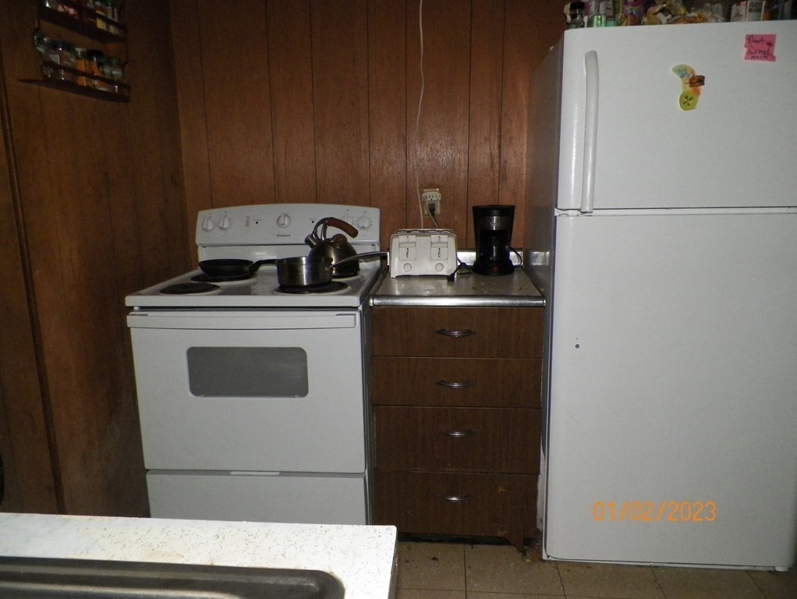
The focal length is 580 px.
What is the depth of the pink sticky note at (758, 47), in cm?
154.3
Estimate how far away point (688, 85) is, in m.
1.573
